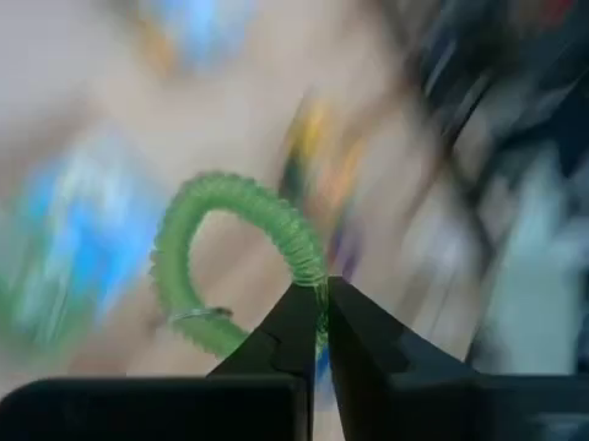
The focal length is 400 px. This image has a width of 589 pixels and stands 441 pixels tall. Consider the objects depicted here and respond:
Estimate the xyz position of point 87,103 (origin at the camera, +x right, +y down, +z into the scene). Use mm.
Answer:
(-128, -73, 242)

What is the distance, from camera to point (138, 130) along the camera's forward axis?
0.264 meters

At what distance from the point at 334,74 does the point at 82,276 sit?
0.324 metres

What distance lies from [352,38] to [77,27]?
31.5 cm

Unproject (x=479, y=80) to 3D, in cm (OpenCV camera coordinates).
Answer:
(27.2, -20.8, 59.2)

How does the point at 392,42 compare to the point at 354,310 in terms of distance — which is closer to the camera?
the point at 354,310

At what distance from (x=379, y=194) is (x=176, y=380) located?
441 mm

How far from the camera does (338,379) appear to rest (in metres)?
0.087

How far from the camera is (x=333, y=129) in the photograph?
0.415m

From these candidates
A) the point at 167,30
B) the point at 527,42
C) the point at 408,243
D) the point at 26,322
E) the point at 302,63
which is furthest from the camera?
the point at 527,42

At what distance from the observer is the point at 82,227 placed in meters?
0.230

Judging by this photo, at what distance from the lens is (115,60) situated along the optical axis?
25.9 cm

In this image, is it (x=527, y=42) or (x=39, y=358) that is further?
(x=527, y=42)

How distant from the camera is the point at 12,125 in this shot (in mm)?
212

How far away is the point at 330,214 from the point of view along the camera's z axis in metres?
0.393

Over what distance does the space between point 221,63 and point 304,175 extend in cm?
12.2

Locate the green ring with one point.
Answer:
(241, 250)

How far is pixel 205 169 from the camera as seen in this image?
297 millimetres
